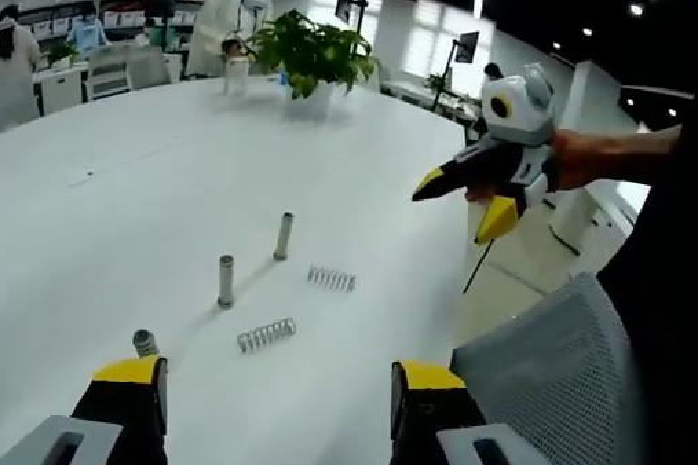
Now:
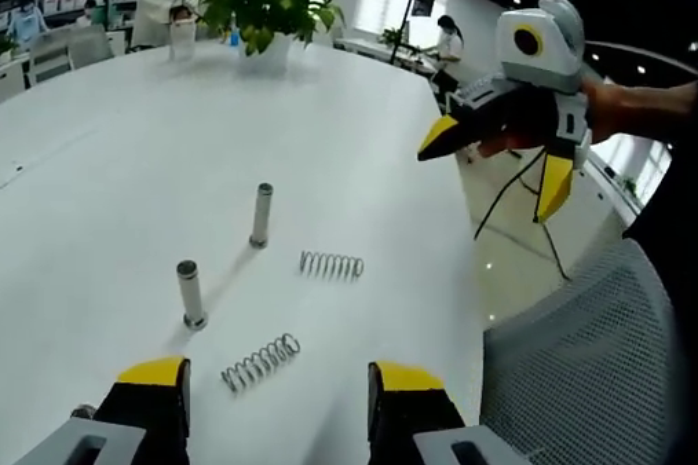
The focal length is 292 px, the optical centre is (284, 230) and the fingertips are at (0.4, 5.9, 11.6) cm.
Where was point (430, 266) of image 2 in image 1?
[417, 289]
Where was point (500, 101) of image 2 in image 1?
[483, 155]
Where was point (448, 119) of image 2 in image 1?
[437, 170]
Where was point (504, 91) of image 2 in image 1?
[487, 147]
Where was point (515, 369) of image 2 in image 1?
[476, 382]
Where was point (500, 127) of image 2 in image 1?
[483, 176]
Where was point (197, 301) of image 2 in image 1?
[229, 286]
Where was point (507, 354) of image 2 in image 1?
[469, 368]
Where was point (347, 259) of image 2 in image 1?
[345, 275]
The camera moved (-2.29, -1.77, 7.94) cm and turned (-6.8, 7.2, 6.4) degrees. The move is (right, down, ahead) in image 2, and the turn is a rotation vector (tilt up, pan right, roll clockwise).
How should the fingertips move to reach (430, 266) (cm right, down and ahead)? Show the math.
In image 1: (417, 289)
Lens distortion: significant, but it mostly cancels in the depth
Without the rotation = (417, 289) rotated by (6.8, -7.2, -6.4) degrees = (377, 240)
Disparity in x = 377 - 430 = -53 px
Pixels from centre = 377 - 284 = 93 px
Depth = (focal length * move right - pixels from centre * move ahead) / disparity = (292 * (-2.29) - 93 * 7.94) / (-53) = (-668.68 - 738.42) / (-53) = -1407.1 / (-53) = 26.5 cm
Right of the camera ~ 14.6 cm
Down from the camera ~ 3.6 cm
From the fingertips = (right, down, depth) - fingertips = (14.6, 3.6, 26.5) - (0.4, 5.9, 11.6) = (14.2, -2.3, 14.9) cm
Would closing now pinch that exact spot? no
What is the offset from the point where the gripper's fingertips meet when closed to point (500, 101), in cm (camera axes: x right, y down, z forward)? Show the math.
In image 1: (483, 155)
Lens distortion: too large to triangulate
Depth by eye ~ 17.8 cm
Right of the camera ~ 18.3 cm
Down from the camera ~ -10.9 cm
From the fingertips = (right, down, depth) - fingertips = (18.3, -10.9, 17.8) - (0.4, 5.9, 11.6) = (17.9, -16.8, 6.2) cm
Would closing now pinch that exact spot? no
